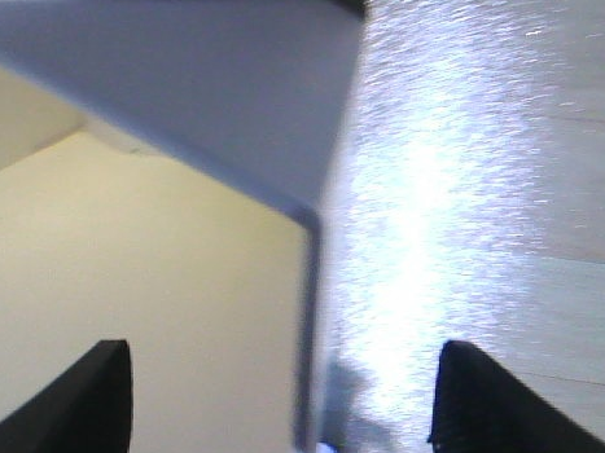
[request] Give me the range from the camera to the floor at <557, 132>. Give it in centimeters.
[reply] ~55.1 cm
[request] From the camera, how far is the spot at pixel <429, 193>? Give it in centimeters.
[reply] ~58.6 cm
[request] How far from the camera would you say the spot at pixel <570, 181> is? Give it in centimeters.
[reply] ~56.5 cm
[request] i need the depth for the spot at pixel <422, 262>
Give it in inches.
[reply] ~24.1 in
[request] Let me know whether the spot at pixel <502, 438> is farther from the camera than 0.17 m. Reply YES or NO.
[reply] NO
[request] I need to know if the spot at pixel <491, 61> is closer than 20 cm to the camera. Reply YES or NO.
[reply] NO
